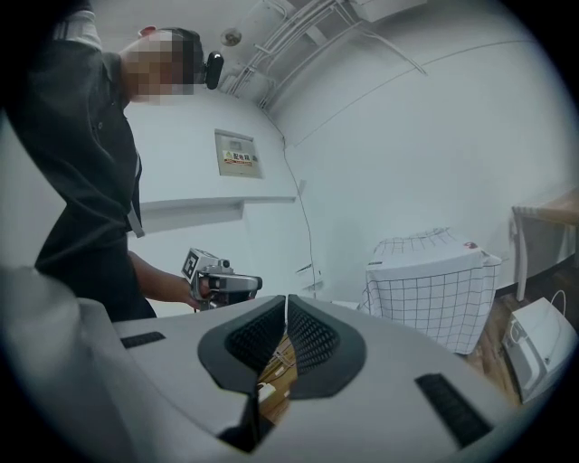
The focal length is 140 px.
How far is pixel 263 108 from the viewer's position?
1670 mm

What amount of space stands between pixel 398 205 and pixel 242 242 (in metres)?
1.43

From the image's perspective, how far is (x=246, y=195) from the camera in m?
1.20

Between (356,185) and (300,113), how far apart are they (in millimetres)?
1251

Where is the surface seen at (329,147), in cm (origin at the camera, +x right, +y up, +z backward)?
(44.2, 91.0, -133.4)

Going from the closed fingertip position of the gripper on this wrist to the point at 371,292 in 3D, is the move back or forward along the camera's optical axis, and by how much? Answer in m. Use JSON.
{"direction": "forward", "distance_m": 0.576}

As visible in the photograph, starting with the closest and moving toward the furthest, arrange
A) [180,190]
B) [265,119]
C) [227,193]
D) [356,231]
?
[180,190]
[227,193]
[356,231]
[265,119]

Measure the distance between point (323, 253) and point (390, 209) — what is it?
845 mm

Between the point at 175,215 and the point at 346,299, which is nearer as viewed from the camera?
the point at 175,215

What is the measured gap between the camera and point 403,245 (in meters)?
0.81

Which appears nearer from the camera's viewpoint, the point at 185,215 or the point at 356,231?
the point at 185,215

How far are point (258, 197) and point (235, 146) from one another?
2.029 feet

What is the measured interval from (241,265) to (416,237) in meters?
1.45

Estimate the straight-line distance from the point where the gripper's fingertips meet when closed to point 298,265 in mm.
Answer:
1403

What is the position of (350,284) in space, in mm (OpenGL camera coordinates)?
(670, -582, -1375)

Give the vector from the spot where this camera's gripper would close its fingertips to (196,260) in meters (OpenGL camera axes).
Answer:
(-0.186, -0.009, -0.146)

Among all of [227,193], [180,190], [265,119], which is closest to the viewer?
[180,190]

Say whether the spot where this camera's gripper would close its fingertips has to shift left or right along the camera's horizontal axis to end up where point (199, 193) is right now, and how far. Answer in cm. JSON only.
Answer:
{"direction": "left", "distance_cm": 67.5}

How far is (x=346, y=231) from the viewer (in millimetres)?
1347

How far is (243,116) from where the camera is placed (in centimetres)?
138.0

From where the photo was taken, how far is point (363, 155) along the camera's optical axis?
1.13m

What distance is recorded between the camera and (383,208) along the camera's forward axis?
3.583 ft

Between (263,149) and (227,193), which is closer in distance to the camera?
(227,193)

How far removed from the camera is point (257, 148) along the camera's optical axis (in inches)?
55.68

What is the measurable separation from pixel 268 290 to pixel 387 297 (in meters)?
0.94

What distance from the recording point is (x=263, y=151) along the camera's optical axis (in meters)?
1.47

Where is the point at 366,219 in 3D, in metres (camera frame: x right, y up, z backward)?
(0.737, 0.113, -1.202)
